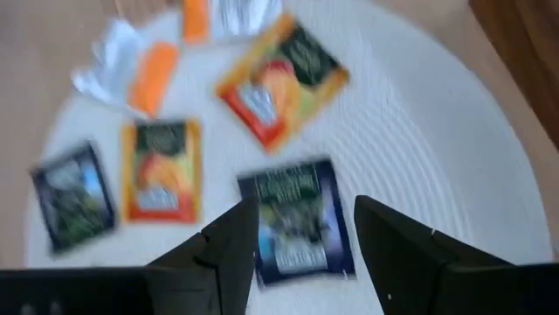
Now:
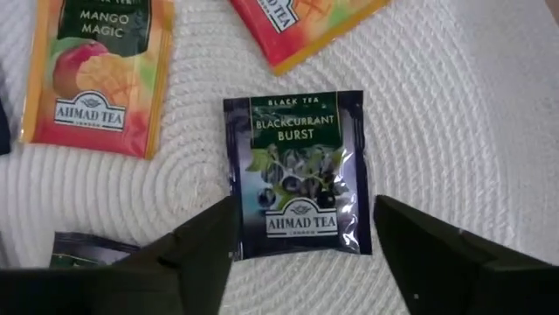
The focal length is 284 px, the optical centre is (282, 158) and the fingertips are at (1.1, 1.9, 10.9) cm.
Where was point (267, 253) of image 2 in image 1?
[280, 281]
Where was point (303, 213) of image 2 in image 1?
[301, 251]
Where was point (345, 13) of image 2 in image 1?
[311, 104]
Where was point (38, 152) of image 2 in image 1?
[130, 228]
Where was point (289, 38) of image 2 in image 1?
[275, 128]
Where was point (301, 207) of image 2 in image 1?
[299, 246]
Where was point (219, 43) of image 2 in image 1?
[230, 138]
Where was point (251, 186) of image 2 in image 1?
[264, 234]
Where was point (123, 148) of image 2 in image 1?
[180, 218]
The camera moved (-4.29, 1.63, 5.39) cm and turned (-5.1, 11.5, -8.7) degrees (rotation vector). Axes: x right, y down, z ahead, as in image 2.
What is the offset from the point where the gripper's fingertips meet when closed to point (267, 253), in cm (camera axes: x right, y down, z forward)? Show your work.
Match in image 1: (280, 281)
Lens distortion: small
Without the rotation = (280, 281) rotated by (5.1, -11.5, 8.7) degrees = (207, 249)
Shift in x = 207 - 267 = -60 px
Pixels from centre = 207 - 282 = -75 px
Depth = (focal length * move right - pixels from centre * move ahead) / shift = (284 * (-4.29) - (-75) * 5.39) / (-60) = (-1218.36 - (-404.25)) / (-60) = -814.11 / (-60) = 13.6 cm
Right of the camera = (x - centre x) * depth / focal length = (267 - 282) * 13.6 / 284 = -0.7 cm
Down from the camera = (y - centre y) * depth / focal length = (253 - 158) * 13.6 / 284 = 4.5 cm
Offset = (right, down, depth) - fingertips = (-0.7, 4.5, 13.6) - (1.1, 1.9, 10.9) = (-1.8, 2.6, 2.7) cm
Would closing now pinch that exact spot? no
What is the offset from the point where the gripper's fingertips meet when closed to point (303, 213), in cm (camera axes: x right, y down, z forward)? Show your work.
Match in image 1: (301, 251)
Lens distortion: small
Without the rotation = (301, 251) rotated by (5.1, -11.5, 8.7) degrees = (232, 222)
Shift in x = 232 - 303 = -71 px
Pixels from centre = 232 - 282 = -50 px
Depth = (focal length * move right - pixels from centre * move ahead) / shift = (284 * (-4.29) - (-50) * 5.39) / (-71) = (-1218.36 - (-269.5)) / (-71) = -948.86 / (-71) = 13.4 cm
Right of the camera = (x - centre x) * depth / focal length = (303 - 282) * 13.4 / 284 = 1.0 cm
Down from the camera = (y - centre y) * depth / focal length = (213 - 158) * 13.4 / 284 = 2.6 cm
Offset = (right, down, depth) - fingertips = (1.0, 2.6, 13.4) - (1.1, 1.9, 10.9) = (-0.1, 0.7, 2.5) cm
Would closing now pinch that exact spot? no
